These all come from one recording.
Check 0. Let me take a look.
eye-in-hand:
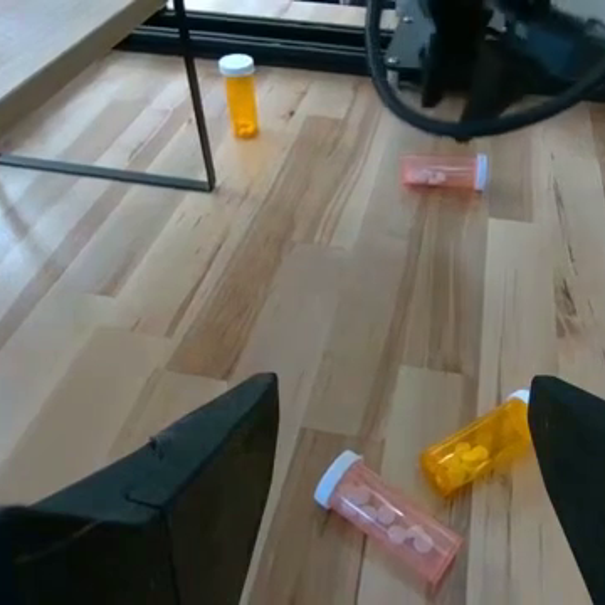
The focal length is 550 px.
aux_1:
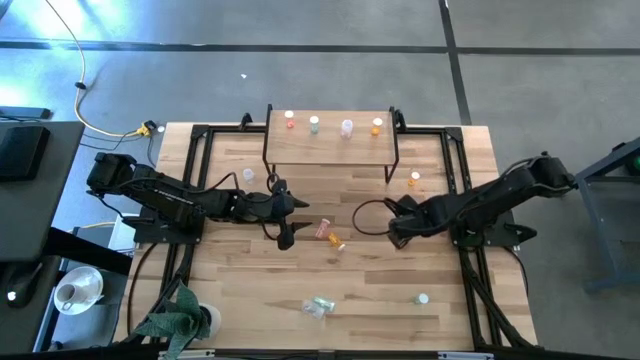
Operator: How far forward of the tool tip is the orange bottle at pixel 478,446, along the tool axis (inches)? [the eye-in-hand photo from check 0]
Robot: 5.0 inches
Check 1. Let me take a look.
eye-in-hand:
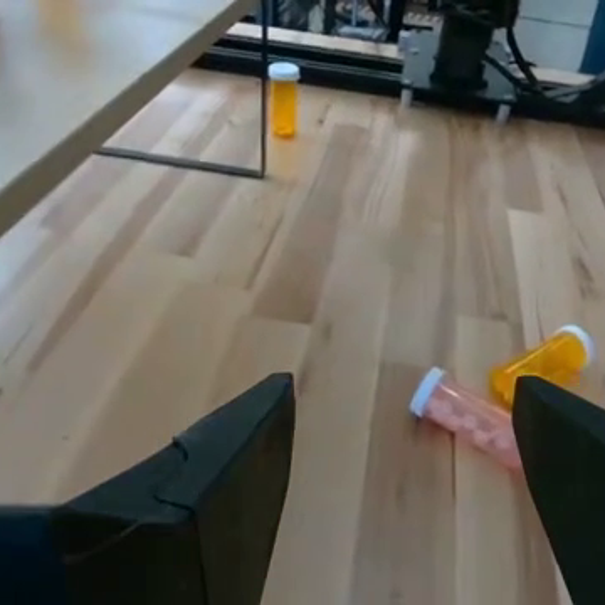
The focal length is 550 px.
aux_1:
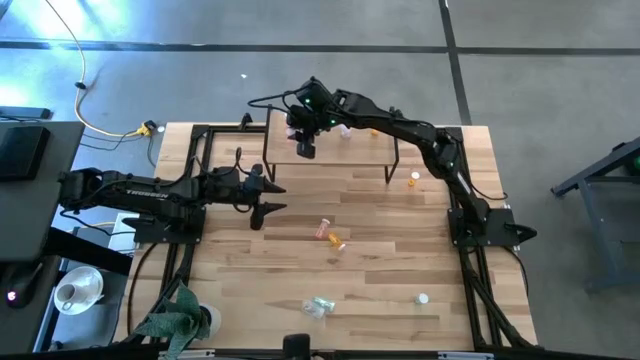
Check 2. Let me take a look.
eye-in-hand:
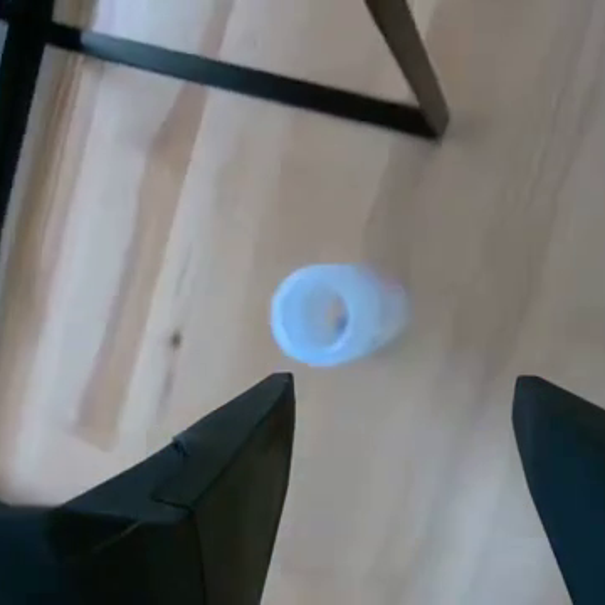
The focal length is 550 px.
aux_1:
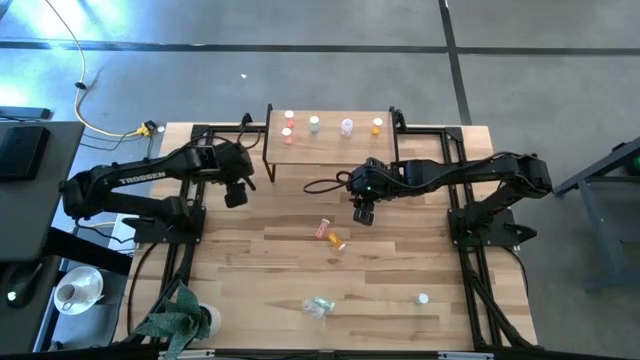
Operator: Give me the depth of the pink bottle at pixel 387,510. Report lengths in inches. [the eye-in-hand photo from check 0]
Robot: 9.3 inches
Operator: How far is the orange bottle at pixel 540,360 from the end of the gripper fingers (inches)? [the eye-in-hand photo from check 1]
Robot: 8.8 inches
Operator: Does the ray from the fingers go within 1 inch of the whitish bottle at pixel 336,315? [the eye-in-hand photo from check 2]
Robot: no
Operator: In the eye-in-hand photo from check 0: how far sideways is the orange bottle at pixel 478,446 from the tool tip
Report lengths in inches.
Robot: right: 1.7 inches
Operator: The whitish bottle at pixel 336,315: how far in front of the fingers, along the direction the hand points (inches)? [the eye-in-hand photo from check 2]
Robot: 4.9 inches
